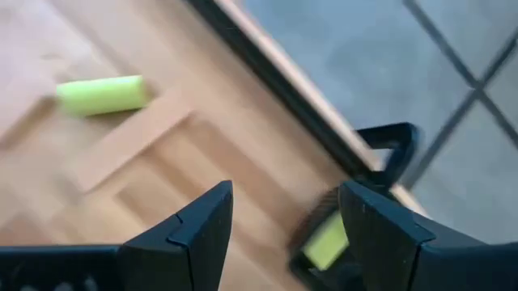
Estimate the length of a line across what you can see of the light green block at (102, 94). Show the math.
Actual size ≈ 2.8 cm
Opposite edges: (101, 79), (104, 112)
Size in the image = √((104 − 101)² + (112 − 79)²) = 33 px
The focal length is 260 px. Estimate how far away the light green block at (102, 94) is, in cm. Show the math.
Depth = focal length × actual size ÷ size in the image = 260 × 2.8 ÷ 33 = 22.1 cm
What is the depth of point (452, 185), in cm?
142.0
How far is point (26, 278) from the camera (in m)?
0.037
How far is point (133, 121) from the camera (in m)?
0.236
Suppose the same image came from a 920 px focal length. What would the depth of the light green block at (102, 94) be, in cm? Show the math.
Depth = focal length × actual size ÷ size in the image = 920 × 2.8 ÷ 33 = 78.1 cm
